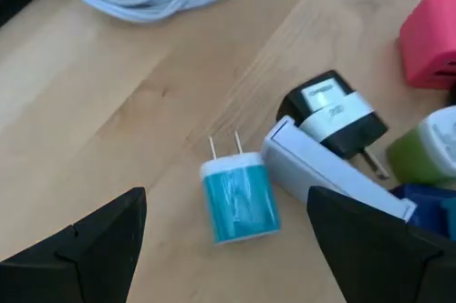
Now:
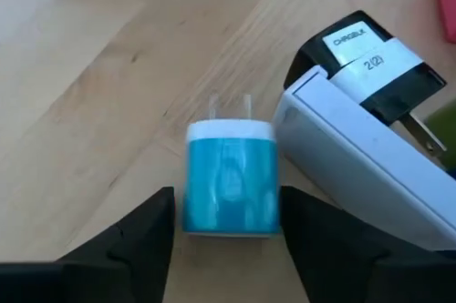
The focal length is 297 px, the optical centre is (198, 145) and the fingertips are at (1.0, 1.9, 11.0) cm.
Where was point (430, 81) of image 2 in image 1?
[377, 125]
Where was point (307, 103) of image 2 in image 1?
[281, 144]
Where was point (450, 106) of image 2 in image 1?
[404, 138]
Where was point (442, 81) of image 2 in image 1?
[386, 126]
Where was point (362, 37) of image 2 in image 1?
[331, 91]
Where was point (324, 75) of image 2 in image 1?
[292, 124]
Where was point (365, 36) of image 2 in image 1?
[333, 90]
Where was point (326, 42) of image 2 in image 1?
[304, 93]
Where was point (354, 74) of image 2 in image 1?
[322, 118]
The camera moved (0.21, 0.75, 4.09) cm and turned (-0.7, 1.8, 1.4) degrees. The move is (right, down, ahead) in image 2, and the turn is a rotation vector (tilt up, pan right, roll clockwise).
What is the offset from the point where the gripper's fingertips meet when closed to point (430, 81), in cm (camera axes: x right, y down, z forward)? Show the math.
In image 1: (377, 125)
Lens distortion: small
Corrected for the turn = (377, 125) rotated by (0.7, -1.8, -1.4) degrees = (364, 118)
Shift in x = 364 - 430 = -66 px
Pixels from centre = 364 - 198 = 166 px
Depth = (focal length · move right - pixels from centre · move ahead) / shift = (297 · 0.21 - 166 · 4.09) / (-66) = (62.37 - 678.94) / (-66) = -616.57 / (-66) = 9.3 cm
Right of the camera = (x - centre x) · depth / focal length = (430 - 198) · 9.3 / 297 = 7.3 cm
Down from the camera = (y - centre y) · depth / focal length = (81 - 145) · 9.3 / 297 = -2.0 cm
Offset = (right, down, depth) - fingertips = (7.3, -2.0, 9.3) - (1.0, 1.9, 11.0) = (6.3, -3.9, -1.7) cm
Between the fingers? no
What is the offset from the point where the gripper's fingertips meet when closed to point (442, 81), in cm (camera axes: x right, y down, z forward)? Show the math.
In image 1: (386, 126)
Lens distortion: small
Corrected for the turn = (386, 126) rotated by (0.7, -1.8, -1.4) degrees = (373, 118)
Shift in x = 373 - 442 = -69 px
Pixels from centre = 373 - 198 = 175 px
Depth = (focal length · move right - pixels from centre · move ahead) / shift = (297 · 0.21 - 175 · 4.09) / (-69) = (62.37 - 715.75) / (-69) = -653.38 / (-69) = 9.5 cm
Right of the camera = (x - centre x) · depth / focal length = (442 - 198) · 9.5 / 297 = 7.8 cm
Down from the camera = (y - centre y) · depth / focal length = (81 - 145) · 9.5 / 297 = -2.0 cm
Offset = (right, down, depth) - fingertips = (7.8, -2.0, 9.5) - (1.0, 1.9, 11.0) = (6.8, -3.9, -1.5) cm
Between the fingers? no
